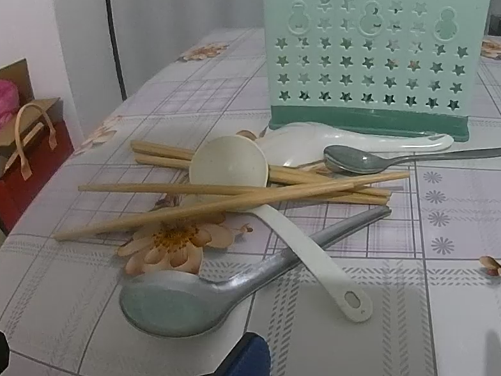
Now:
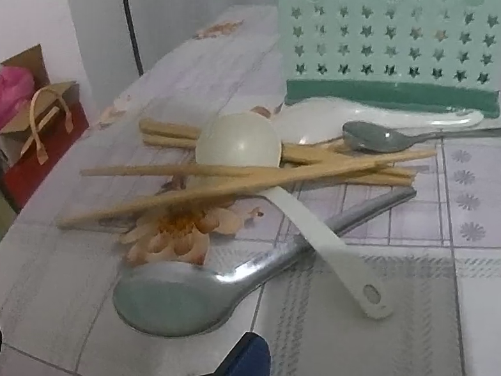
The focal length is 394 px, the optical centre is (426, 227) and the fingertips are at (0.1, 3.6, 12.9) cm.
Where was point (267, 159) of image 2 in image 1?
[256, 180]
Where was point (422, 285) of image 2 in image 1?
[397, 292]
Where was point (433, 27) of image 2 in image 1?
[407, 57]
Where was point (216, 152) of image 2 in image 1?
[207, 172]
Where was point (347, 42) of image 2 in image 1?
[328, 71]
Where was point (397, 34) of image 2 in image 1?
[374, 64]
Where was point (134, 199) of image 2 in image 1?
[130, 214]
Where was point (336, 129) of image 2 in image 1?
[318, 152]
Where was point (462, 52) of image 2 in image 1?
[434, 81]
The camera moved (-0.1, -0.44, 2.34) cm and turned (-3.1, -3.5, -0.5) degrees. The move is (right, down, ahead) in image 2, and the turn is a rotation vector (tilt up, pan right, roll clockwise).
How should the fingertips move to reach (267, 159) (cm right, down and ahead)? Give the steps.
Match in image 1: (256, 180)
Lens distortion: too large to triangulate
Depth by eye ≈ 23.2 cm
Right of the camera ≈ -10.0 cm
Down from the camera ≈ -4.3 cm
From the fingertips = (right, down, depth) - fingertips = (-10.0, -4.3, 23.2) - (0.1, 3.6, 12.9) = (-10.1, -7.9, 10.3) cm
Would closing now pinch that exact spot? no
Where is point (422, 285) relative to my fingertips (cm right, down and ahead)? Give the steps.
Match in image 1: (397, 292)
Lens distortion: small
With the camera's turn undone = (397, 292) rotated by (3.1, 3.5, 0.5) degrees = (421, 270)
Parallax in y = 270 - 285 = -15 px
Pixels from centre = 270 - 227 = 43 px
Depth = (focal length × move down - pixels from centre × move ahead) / parallax = (394 × (-0.44) - 43 × 2.34) / (-15) = (-173.36 - 100.62) / (-15) = -273.98 / (-15) = 18.3 cm
Right of the camera = (x - centre x) × depth / focal length = (422 - 426) × 18.3 / 394 = -0.2 cm
Down from the camera = (y - centre y) × depth / focal length = (285 - 227) × 18.3 / 394 = 2.7 cm
From the fingertips = (right, down, depth) - fingertips = (-0.2, 2.7, 18.3) - (0.1, 3.6, 12.9) = (-0.3, -0.9, 5.4) cm
Would closing now pinch that exact spot? no
